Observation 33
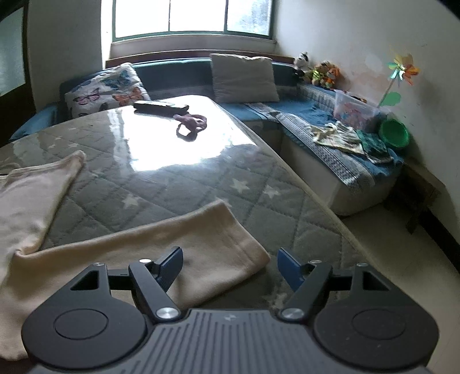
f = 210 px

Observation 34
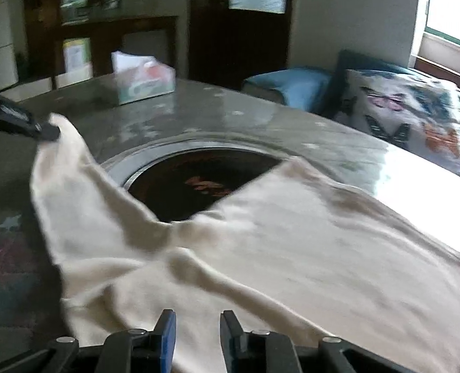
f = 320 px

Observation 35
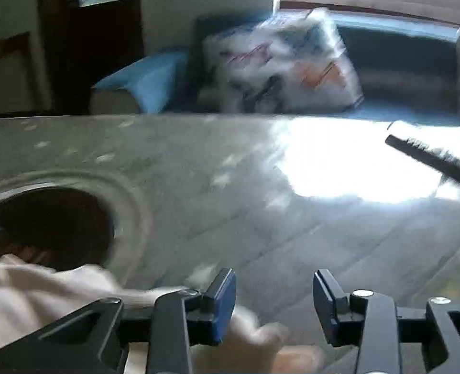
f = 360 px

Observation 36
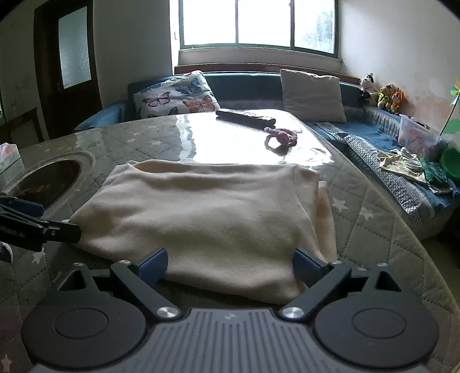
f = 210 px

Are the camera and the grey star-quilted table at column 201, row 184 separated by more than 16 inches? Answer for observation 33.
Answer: Nope.
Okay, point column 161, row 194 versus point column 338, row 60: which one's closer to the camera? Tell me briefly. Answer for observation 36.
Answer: Closer: point column 161, row 194
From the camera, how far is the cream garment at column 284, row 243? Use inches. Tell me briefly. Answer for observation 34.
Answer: Maybe 11.2 inches.
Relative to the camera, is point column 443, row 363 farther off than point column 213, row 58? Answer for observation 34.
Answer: Nope.
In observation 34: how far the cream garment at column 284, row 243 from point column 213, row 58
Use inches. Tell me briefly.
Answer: Close to 100.7 inches.
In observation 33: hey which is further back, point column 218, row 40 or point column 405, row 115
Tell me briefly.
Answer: Point column 218, row 40 is deeper.
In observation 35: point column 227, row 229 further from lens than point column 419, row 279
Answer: Yep.
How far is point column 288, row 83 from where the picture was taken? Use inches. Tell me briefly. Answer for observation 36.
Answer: Around 64.1 inches.
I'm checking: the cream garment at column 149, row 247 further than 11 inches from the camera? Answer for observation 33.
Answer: Nope.
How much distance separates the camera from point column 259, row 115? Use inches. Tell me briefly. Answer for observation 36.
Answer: Estimated at 19.0 inches.
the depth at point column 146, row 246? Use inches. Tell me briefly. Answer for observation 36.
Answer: I'd estimate 6.6 inches.
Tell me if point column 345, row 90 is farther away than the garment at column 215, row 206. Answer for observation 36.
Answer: Yep.
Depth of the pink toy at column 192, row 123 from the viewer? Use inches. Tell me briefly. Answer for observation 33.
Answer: Depth: 14.5 inches.
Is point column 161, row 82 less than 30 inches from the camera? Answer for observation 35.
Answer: Nope.
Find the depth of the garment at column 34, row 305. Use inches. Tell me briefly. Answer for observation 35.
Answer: I'd estimate 9.1 inches.
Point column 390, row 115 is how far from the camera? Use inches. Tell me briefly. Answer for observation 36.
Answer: Close to 54.6 inches.
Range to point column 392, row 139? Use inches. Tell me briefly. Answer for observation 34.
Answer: It's 52.2 inches away.
